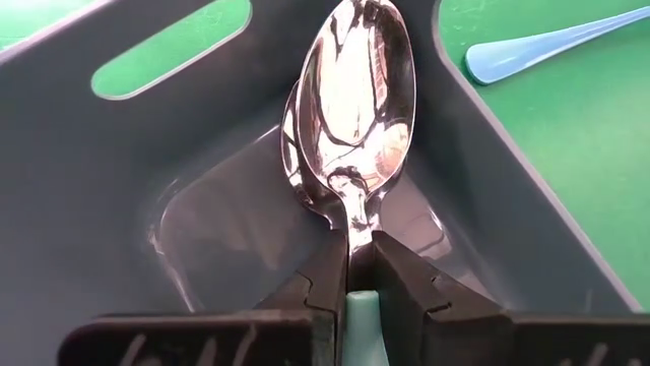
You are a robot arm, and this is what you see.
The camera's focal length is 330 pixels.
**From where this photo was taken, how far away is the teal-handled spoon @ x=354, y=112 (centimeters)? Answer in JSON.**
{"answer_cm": 10.8}

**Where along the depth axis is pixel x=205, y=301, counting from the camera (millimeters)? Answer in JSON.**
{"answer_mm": 130}

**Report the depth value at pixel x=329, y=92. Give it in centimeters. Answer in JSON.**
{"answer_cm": 10.6}

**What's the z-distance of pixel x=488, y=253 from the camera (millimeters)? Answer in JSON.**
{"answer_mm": 134}

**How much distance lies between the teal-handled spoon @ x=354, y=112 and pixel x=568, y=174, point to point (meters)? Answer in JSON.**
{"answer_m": 0.112}

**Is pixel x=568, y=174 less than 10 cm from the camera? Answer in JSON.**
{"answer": false}

